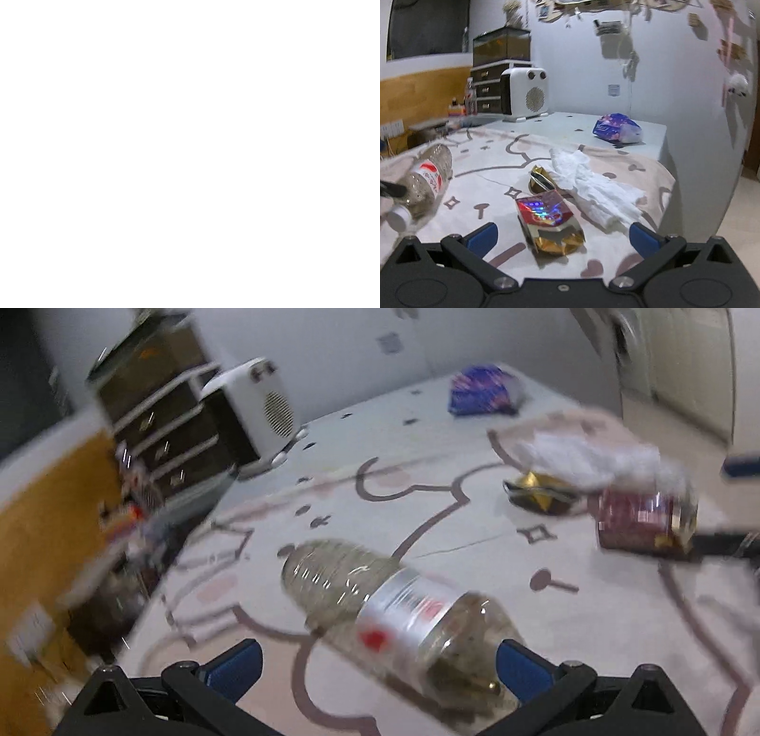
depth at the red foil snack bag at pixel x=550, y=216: 20.7 cm
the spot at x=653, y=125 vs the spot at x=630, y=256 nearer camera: the spot at x=630, y=256
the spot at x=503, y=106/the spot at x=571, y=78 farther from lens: the spot at x=571, y=78
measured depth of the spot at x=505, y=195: 29.2 cm
